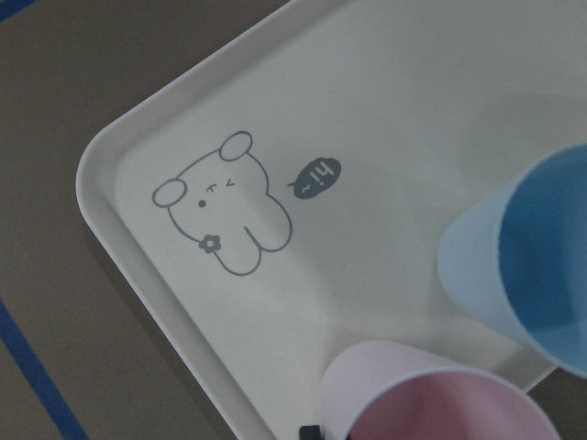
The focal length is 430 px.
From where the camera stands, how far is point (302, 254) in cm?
21.6

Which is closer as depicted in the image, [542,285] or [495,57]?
[542,285]

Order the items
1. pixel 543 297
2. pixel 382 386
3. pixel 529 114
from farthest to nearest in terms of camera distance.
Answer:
pixel 529 114, pixel 543 297, pixel 382 386

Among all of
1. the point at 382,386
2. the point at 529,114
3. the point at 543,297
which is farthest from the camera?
the point at 529,114

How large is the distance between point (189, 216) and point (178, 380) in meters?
0.081

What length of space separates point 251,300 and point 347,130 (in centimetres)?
10.0

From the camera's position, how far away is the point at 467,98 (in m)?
0.227

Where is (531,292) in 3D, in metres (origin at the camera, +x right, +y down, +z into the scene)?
(0.117, 0.035, 0.211)

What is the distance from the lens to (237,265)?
0.704ft

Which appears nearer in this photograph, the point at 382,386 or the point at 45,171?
the point at 382,386

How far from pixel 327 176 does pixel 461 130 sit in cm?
7.5

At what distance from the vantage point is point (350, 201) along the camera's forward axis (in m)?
0.220

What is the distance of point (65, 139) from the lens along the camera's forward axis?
0.220 metres

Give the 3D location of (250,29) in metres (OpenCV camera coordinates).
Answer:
(-0.022, -0.100, 0.220)

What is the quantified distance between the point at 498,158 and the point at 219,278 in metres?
0.158

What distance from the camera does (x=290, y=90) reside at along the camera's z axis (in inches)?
8.87

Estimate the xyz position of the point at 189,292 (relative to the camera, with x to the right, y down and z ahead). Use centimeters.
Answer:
(-5.2, 3.5, 21.2)

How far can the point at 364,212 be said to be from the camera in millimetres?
219

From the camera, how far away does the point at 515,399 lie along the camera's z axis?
0.513 ft

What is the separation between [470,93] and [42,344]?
0.834ft

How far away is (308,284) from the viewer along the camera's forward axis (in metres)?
0.214

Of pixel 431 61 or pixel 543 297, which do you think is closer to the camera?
pixel 543 297

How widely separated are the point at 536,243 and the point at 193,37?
0.677 ft
